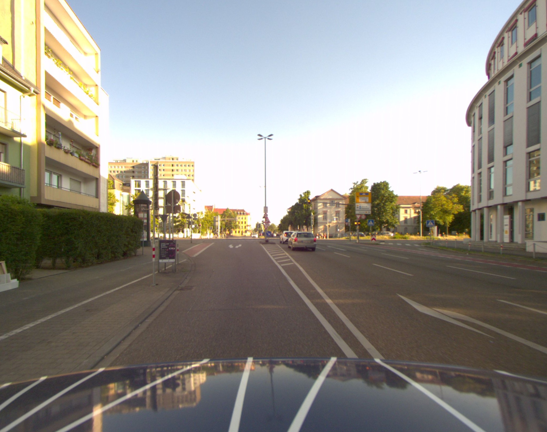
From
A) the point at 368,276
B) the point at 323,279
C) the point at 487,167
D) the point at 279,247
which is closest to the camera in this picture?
the point at 323,279

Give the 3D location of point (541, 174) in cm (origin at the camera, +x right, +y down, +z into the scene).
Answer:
(2010, -301, 2116)

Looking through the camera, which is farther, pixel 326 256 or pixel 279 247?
pixel 279 247

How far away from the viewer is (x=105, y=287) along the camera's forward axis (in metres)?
6.88

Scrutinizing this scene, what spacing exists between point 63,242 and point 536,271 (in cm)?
1898

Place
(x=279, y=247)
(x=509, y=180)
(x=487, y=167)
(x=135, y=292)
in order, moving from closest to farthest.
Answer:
(x=135, y=292), (x=279, y=247), (x=509, y=180), (x=487, y=167)

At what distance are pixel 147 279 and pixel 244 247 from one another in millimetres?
14643

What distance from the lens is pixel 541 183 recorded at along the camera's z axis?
21.1 meters

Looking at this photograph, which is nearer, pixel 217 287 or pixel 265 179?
pixel 217 287

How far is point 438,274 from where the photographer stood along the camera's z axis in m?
9.27

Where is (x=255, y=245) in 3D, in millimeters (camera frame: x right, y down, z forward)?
(-1892, 2964, 23869)

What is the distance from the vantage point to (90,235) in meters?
9.55

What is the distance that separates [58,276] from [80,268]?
1552 millimetres

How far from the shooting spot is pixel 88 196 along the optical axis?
20806 millimetres

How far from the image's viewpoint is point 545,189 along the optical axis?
20741 millimetres

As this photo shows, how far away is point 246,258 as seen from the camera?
14.2 meters

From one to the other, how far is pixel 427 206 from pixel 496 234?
51.5 meters

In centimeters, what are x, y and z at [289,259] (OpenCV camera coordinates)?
(73, 234, 1300)

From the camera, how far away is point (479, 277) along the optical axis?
9076 millimetres

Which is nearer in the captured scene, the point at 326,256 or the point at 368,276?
the point at 368,276

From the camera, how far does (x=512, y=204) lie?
91.1 ft

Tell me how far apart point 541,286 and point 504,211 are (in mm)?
21884

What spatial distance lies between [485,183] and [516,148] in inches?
198
